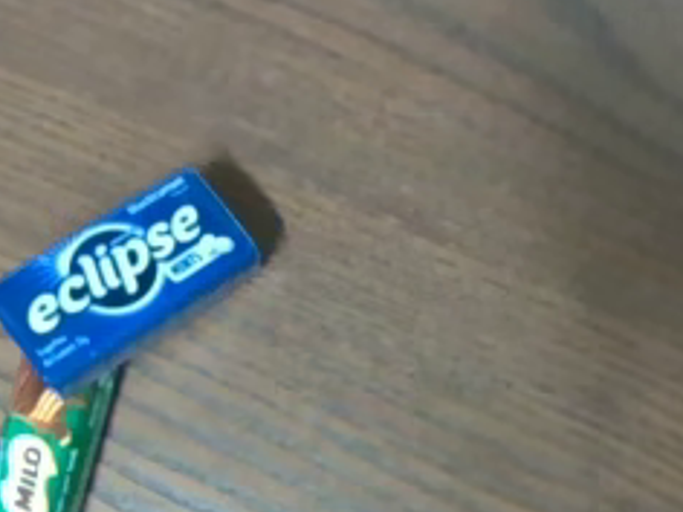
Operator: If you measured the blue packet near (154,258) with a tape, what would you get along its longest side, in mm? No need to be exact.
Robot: around 77 millimetres
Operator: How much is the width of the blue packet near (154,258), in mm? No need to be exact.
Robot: around 40 millimetres
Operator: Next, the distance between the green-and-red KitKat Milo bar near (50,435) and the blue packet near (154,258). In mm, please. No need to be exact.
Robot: around 65 millimetres
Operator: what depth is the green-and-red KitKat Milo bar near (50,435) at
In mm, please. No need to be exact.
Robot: around 297 millimetres
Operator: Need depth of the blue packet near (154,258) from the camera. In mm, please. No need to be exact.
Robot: around 294 millimetres
